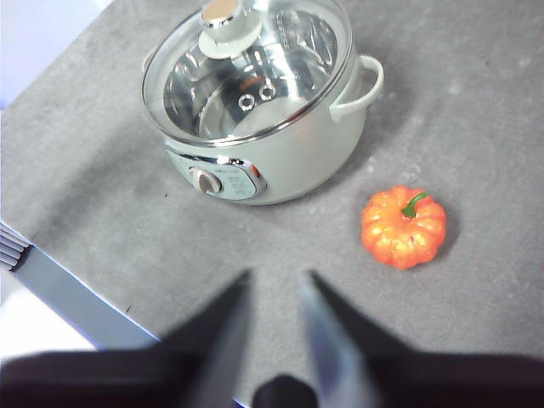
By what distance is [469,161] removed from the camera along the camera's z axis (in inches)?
17.02

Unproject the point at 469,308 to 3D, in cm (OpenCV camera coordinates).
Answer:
(17.8, 9.8, 35.9)

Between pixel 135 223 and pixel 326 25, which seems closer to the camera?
pixel 326 25

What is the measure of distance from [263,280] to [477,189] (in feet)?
0.826

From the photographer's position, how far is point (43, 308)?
495 millimetres

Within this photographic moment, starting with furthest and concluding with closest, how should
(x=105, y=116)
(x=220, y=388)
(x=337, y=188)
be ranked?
(x=105, y=116), (x=337, y=188), (x=220, y=388)

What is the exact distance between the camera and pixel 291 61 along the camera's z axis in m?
0.496

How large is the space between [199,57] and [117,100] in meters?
0.258

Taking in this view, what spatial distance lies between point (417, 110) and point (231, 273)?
308 mm

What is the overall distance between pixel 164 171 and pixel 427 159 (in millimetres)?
358

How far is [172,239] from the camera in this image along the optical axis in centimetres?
49.4

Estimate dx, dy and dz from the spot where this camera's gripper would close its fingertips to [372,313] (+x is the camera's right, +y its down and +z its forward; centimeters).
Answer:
(9.3, 8.4, 24.7)

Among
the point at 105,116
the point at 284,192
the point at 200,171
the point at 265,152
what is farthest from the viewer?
the point at 105,116

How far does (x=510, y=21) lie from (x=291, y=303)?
0.473m

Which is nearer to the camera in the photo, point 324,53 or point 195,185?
point 195,185

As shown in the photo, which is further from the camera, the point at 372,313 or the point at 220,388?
the point at 372,313

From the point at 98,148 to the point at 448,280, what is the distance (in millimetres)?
549

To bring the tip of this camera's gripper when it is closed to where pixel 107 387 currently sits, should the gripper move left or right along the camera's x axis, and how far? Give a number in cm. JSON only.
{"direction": "left", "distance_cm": 2.3}

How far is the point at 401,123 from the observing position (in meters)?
0.484

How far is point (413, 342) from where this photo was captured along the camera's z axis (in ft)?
1.173

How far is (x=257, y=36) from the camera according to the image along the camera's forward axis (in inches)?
15.28

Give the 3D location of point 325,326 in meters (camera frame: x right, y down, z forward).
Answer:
(0.012, 0.032, 0.099)

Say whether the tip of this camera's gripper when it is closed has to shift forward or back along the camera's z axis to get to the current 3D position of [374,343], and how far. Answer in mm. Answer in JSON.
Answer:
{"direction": "back", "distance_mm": 51}

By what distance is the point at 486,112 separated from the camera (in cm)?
45.7

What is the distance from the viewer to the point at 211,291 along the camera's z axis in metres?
0.441

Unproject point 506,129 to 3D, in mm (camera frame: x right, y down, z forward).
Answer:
(259, -83, 439)

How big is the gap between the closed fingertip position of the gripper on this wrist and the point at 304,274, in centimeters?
29.3
